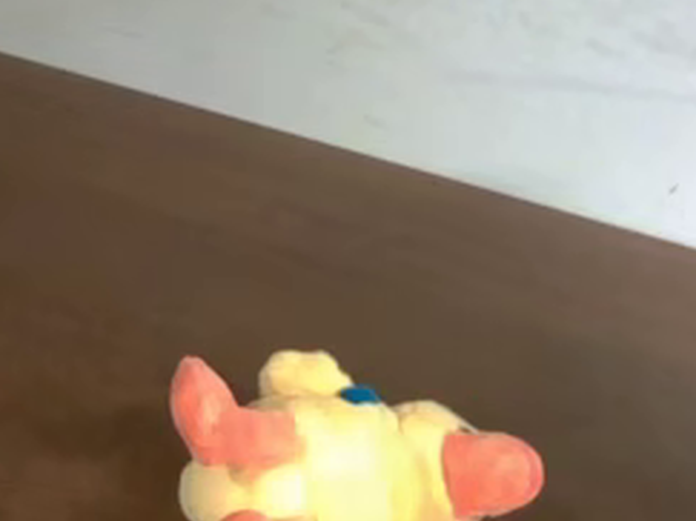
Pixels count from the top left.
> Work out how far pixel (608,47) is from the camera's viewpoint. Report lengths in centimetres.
58.8cm
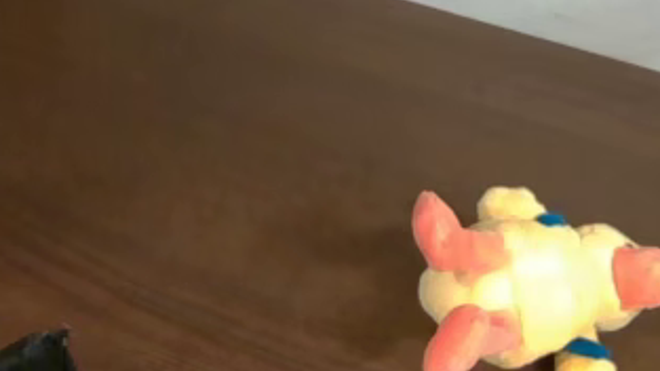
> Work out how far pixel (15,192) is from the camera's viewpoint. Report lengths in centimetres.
37.0cm
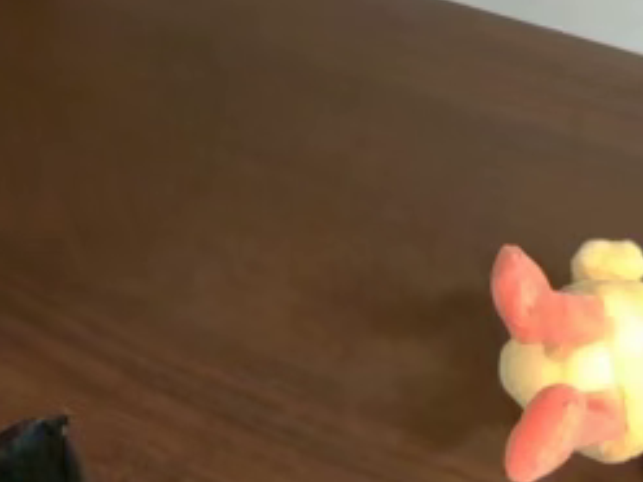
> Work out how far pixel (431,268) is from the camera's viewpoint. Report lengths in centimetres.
38.5cm
